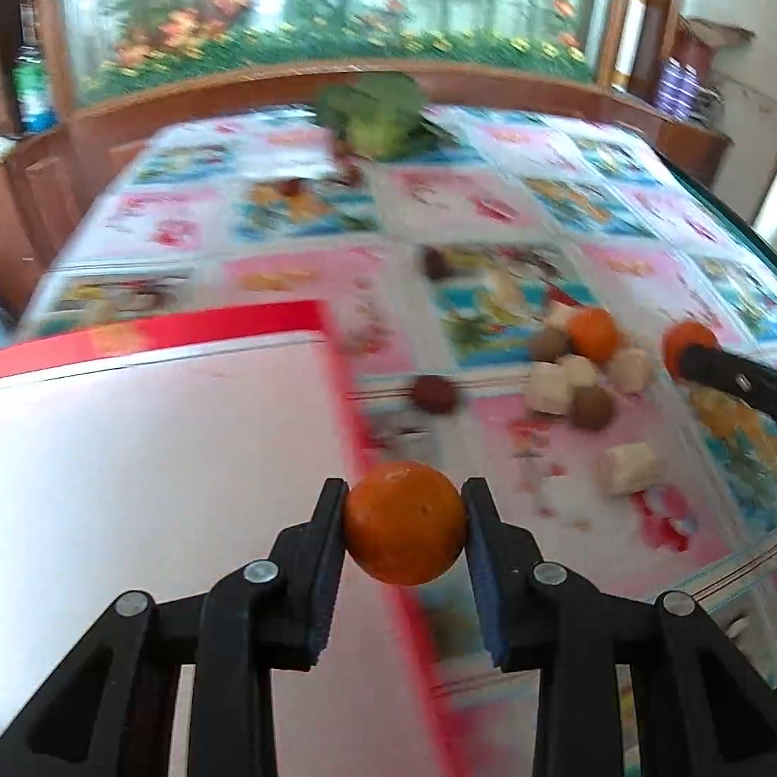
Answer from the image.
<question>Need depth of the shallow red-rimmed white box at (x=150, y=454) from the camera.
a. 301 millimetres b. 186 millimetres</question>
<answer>b</answer>
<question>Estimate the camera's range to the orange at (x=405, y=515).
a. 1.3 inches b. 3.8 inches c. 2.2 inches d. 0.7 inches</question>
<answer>b</answer>
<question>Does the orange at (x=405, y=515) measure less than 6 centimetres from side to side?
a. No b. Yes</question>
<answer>b</answer>
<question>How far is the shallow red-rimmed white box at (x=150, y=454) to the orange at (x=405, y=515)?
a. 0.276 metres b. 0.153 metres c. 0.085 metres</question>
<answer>b</answer>
